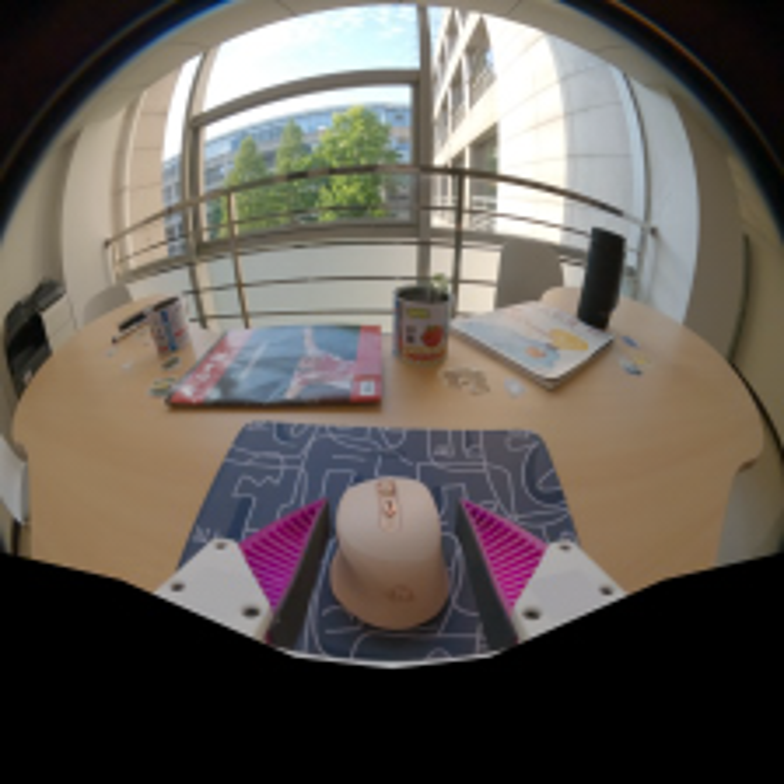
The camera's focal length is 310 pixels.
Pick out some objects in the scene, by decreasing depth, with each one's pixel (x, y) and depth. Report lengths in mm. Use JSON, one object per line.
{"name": "white chair", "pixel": [526, 267], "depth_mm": 1206}
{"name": "black cylindrical speaker", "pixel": [603, 271], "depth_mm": 475}
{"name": "white book", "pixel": [540, 341], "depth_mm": 446}
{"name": "tin can", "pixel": [166, 320], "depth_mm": 415}
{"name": "red magazine", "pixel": [313, 362], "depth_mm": 394}
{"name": "tin can", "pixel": [421, 323], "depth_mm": 362}
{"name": "dark blue mouse pad", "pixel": [271, 470], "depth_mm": 250}

